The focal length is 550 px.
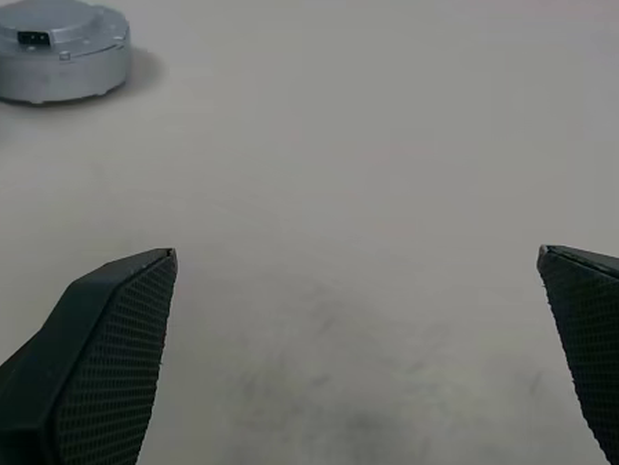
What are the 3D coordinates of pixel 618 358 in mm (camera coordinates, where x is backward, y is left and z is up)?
(-80, -45, -18)

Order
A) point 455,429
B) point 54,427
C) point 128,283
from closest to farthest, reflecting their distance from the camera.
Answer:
point 54,427 → point 128,283 → point 455,429

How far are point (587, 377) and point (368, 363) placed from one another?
94 millimetres

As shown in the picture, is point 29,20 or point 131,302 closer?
point 131,302

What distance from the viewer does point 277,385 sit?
0.169 m

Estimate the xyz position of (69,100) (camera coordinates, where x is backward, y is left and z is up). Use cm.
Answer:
(-29.9, 13.4, 7.4)

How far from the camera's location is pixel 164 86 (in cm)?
32.0

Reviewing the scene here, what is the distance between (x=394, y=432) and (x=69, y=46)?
0.248 metres

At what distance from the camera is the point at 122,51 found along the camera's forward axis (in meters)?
0.298

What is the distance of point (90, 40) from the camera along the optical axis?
0.288 metres

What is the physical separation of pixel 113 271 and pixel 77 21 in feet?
0.834

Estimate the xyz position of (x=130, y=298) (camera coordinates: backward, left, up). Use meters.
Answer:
(-0.080, 0.026, -0.010)

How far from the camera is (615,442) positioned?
0.269 feet

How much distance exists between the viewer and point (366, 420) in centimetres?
16.4

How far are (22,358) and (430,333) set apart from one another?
144 mm

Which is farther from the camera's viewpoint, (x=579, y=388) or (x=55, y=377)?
(x=579, y=388)

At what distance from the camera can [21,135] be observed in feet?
0.883

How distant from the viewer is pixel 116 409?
0.241 feet

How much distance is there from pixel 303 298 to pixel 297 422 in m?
0.046

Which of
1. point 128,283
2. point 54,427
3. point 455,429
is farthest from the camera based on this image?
point 455,429

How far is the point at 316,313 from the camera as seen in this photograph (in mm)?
189

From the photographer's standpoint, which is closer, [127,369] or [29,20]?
[127,369]

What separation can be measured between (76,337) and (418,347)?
135 mm
